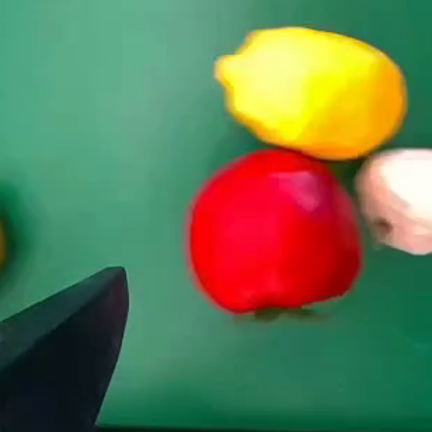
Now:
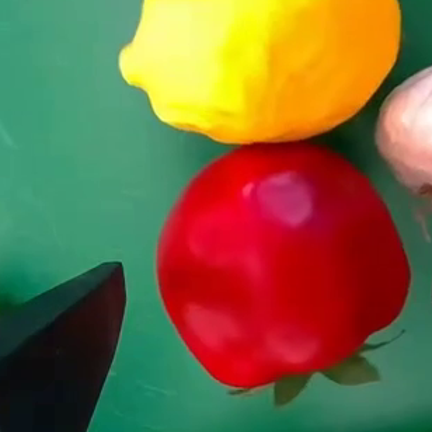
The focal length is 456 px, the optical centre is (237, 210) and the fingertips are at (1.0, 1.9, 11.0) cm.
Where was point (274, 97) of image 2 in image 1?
[324, 125]
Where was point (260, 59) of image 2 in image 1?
[329, 99]
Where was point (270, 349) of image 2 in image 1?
[267, 285]
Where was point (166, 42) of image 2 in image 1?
[265, 65]
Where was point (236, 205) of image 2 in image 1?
[271, 184]
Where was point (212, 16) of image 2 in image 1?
[306, 62]
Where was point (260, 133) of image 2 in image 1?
[301, 143]
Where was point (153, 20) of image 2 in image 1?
[259, 49]
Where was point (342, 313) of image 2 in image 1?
[318, 276]
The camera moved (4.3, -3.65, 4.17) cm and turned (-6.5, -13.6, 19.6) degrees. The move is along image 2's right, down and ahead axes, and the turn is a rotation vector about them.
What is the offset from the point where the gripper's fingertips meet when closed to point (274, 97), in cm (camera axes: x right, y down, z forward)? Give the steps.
Match in image 1: (324, 125)
Lens distortion: small
With the camera's turn undone = (324, 125) rotated by (6.5, 13.6, -19.6) degrees = (399, 16)
Disparity in x = 399 - 274 = 125 px
Pixels from centre = 399 - 237 = 162 px
Depth = (focal length × move right - pixels from centre × move ahead) / disparity = (456 × 4.3 - 162 × 4.17) / 125 = (1960.8 - 675.54) / 125 = 1285.26 / 125 = 10.3 cm
Right of the camera = (x - centre x) × depth / focal length = (274 - 237) × 10.3 / 456 = 0.8 cm
Down from the camera = (y - centre y) × depth / focal length = (97 - 210) × 10.3 / 456 = -2.6 cm
Offset = (right, down, depth) - fingertips = (0.8, -2.6, 10.3) - (1.0, 1.9, 11.0) = (-0.2, -4.5, -0.7) cm
Between the fingers? no
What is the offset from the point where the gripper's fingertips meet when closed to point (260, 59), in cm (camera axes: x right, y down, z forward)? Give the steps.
Match in image 1: (329, 99)
Lens distortion: small
With the camera's turn undone = (329, 99) rotated by (6.5, 13.6, -19.6) degrees = (395, -14)
Disparity in x = 395 - 260 = 135 px
Pixels from centre = 395 - 237 = 158 px
Depth = (focal length × move right - pixels from centre × move ahead) / disparity = (456 × 4.3 - 158 × 4.17) / 135 = (1960.8 - 658.86) / 135 = 1301.94 / 135 = 9.6 cm
Right of the camera = (x - centre x) × depth / focal length = (260 - 237) × 9.6 / 456 = 0.5 cm
Down from the camera = (y - centre y) × depth / focal length = (59 - 210) × 9.6 / 456 = -3.2 cm
Offset = (right, down, depth) - fingertips = (0.5, -3.2, 9.6) - (1.0, 1.9, 11.0) = (-0.5, -5.1, -1.4) cm
Between the fingers? no
